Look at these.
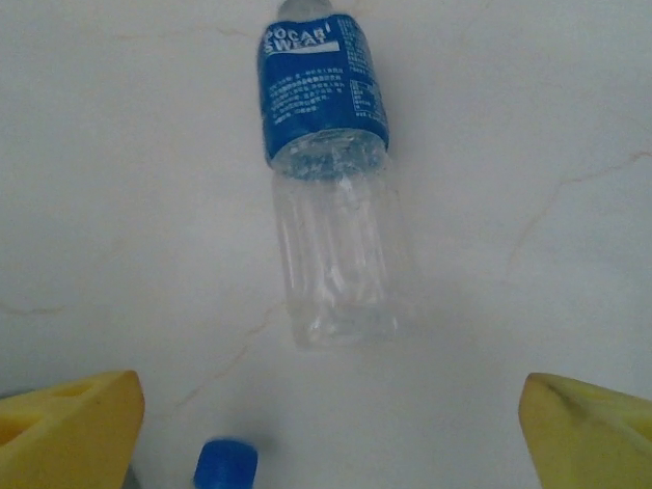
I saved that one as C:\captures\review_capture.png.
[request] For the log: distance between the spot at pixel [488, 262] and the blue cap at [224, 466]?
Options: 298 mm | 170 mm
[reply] 170 mm
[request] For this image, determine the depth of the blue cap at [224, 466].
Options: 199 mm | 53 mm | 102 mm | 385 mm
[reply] 199 mm
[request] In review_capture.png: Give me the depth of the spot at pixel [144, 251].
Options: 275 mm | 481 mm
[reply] 275 mm
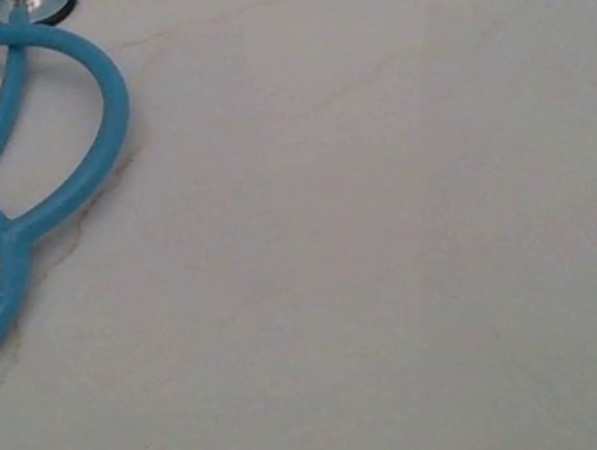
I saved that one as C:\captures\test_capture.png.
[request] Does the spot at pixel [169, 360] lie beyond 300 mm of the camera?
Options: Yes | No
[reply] No
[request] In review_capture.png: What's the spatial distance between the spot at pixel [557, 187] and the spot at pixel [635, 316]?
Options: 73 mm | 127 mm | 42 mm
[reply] 73 mm
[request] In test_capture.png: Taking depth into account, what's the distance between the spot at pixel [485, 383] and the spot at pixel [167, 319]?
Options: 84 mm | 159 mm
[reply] 84 mm
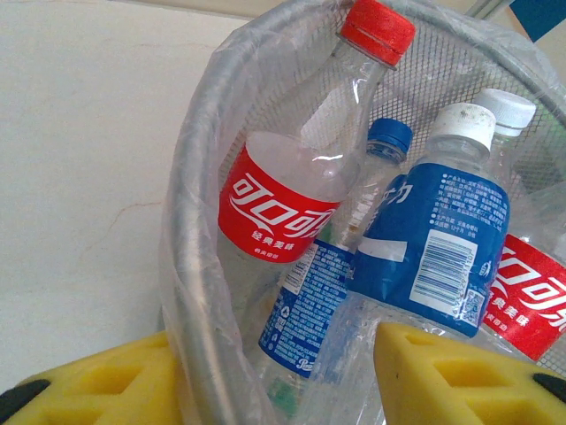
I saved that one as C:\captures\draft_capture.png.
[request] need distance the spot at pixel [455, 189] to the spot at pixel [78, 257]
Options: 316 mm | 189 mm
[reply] 316 mm
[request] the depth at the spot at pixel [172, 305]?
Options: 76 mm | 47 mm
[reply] 76 mm
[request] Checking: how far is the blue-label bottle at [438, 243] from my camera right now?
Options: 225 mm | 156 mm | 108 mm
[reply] 156 mm
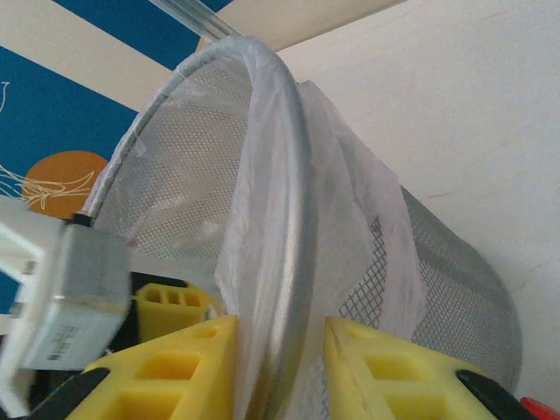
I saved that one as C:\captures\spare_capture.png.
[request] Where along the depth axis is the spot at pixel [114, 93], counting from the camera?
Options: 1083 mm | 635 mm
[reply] 635 mm
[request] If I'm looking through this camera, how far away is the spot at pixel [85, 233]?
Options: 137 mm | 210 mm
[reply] 137 mm
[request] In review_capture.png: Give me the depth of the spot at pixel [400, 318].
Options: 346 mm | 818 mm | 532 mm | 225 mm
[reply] 225 mm
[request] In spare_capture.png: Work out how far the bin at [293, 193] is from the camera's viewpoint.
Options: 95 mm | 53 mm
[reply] 95 mm
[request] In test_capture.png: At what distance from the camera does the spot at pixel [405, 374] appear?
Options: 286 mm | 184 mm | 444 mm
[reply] 184 mm
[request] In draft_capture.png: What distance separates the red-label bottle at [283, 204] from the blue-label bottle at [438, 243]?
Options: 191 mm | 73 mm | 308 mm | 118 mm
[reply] 73 mm
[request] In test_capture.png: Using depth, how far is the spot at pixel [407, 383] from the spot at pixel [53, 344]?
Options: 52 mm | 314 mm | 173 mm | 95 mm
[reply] 95 mm
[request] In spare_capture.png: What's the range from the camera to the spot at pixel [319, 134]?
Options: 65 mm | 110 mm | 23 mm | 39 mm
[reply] 110 mm
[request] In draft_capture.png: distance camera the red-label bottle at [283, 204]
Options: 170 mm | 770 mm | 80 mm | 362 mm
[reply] 170 mm
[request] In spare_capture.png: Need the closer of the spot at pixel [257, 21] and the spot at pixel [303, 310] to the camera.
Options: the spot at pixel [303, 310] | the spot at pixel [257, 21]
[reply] the spot at pixel [303, 310]
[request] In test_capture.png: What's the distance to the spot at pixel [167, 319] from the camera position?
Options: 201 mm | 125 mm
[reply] 201 mm
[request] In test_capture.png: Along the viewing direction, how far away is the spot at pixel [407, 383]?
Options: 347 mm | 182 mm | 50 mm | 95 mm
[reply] 182 mm
